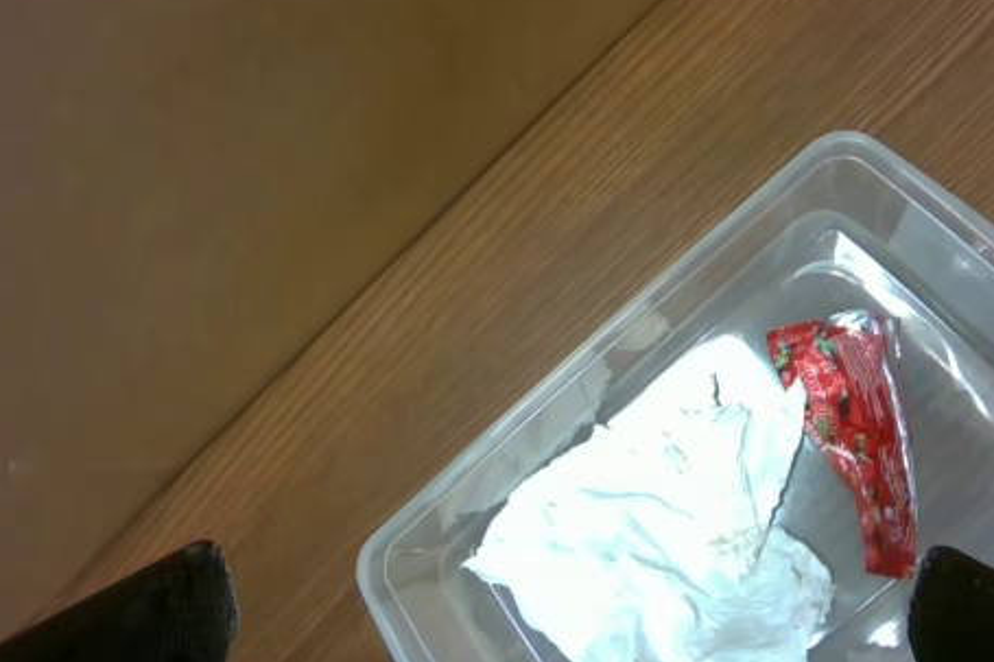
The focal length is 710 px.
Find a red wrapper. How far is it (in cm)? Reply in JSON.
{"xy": [833, 355], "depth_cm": 37.0}
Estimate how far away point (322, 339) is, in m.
0.507
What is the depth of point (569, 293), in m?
0.454
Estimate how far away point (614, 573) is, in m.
0.389
